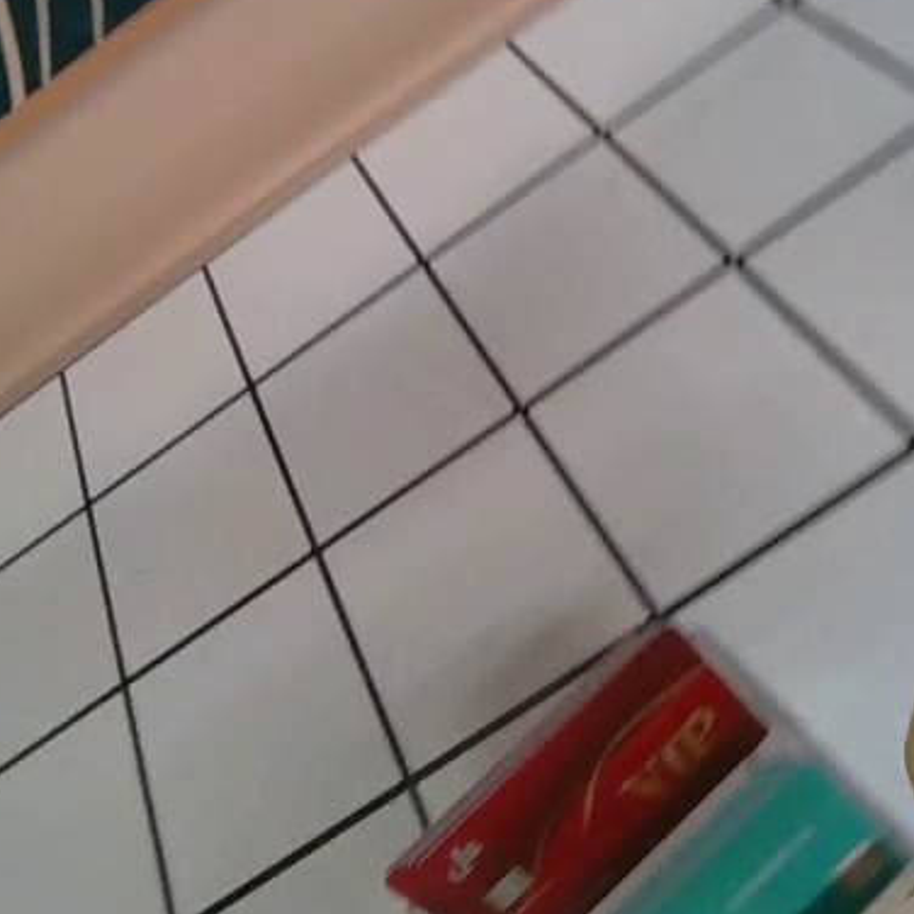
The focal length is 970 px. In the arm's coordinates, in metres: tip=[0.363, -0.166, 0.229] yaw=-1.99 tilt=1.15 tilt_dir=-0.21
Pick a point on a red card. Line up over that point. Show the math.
Red card: at (587, 791)
Spot straight below the gripper: (736, 912)
Gap right in the picture ≈ -0.030 m
Gap up in the picture ≈ 0.026 m
Picture right, in the arm's axes = (cos(yaw), sin(yaw)) = (cos(-1.99), sin(-1.99)) = (-0.407, -0.913)
Picture up, in the arm's axes = (-sin(yaw), cos(yaw)) = (0.913, -0.407)
Move = gap right * picture right + gap up * picture up = -0.030 * (-0.407, -0.913) + 0.026 * (0.913, -0.407) = (0.036, 0.017) m
Target = tip + move = (0.363, -0.166) + (0.036, 0.017) = (0.399, -0.149) m
Distance to move = sqrt(0.036^2 + 0.017^2) = 0.040 m
Lined up already (within 0.02 m)? 0.040 >= 0.02, so no
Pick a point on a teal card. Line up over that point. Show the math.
Teal card: at (769, 852)
Spot straight below the gripper: (736, 912)
Gap right in the picture ≈ 0.009 m
Gap up in the picture ≈ 0.011 m
Picture right, in the arm's axes = (cos(yaw), sin(yaw)) = (cos(-1.99), sin(-1.99)) = (-0.407, -0.913)
Picture up, in the arm's axes = (-sin(yaw), cos(yaw)) = (0.913, -0.407)
Move = gap right * picture right + gap up * picture up = 0.009 * (-0.407, -0.913) + 0.011 * (0.913, -0.407) = (0.006, -0.013) m
Target = tip + move = (0.363, -0.166) + (0.006, -0.013) = (0.369, -0.179) m
Distance to move = sqrt(0.006^2 + (-0.013)^2) = 0.014 m
Lined up already (within 0.02 m)? 0.014 < 0.02, so yes
